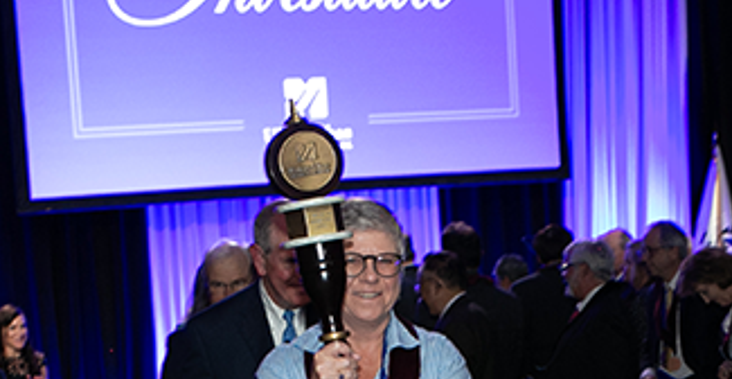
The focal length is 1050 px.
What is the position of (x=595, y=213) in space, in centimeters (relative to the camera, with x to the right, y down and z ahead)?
(196, 20, 892)

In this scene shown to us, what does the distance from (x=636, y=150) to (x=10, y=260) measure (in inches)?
204

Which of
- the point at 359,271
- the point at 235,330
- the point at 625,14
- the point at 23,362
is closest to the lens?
the point at 359,271

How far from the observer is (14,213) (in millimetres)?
7733

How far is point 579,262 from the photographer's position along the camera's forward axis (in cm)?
511

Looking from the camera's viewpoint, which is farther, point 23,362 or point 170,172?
point 170,172

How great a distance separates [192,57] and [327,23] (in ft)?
3.28

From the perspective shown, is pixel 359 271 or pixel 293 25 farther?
pixel 293 25

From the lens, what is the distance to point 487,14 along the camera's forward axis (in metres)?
7.95

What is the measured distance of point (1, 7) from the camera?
7204mm

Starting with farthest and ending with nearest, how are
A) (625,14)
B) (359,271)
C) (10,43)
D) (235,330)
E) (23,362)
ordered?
(625,14) > (10,43) > (23,362) > (235,330) > (359,271)

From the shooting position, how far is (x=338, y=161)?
1.33 meters

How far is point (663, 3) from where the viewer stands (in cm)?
912

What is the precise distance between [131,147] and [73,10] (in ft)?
3.33

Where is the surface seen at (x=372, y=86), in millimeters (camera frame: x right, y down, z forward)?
(50, -737, 7636)

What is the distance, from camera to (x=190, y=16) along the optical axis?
740 centimetres

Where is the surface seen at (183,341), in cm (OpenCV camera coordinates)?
(-41, 34, 232)

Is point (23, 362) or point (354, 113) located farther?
point (354, 113)

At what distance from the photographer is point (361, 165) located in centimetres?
754

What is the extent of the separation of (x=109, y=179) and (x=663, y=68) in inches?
190

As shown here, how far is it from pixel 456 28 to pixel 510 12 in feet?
1.58

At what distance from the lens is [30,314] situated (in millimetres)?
7734

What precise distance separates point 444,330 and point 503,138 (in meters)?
3.17
